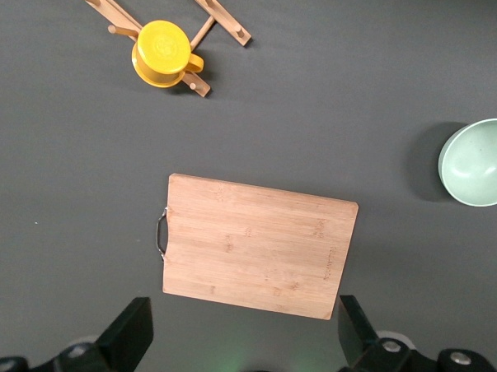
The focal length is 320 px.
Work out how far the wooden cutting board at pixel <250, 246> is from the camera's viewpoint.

approximately 579 mm

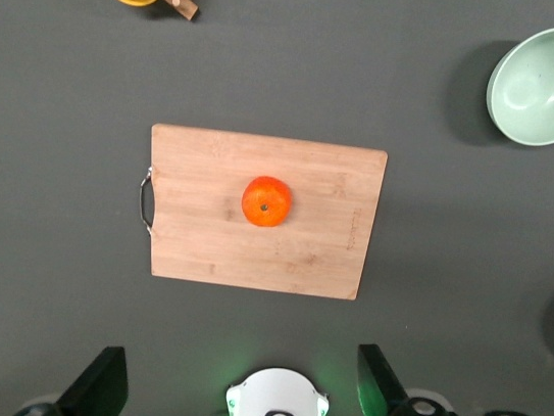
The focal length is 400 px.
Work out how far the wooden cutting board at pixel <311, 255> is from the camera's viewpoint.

approximately 607 mm

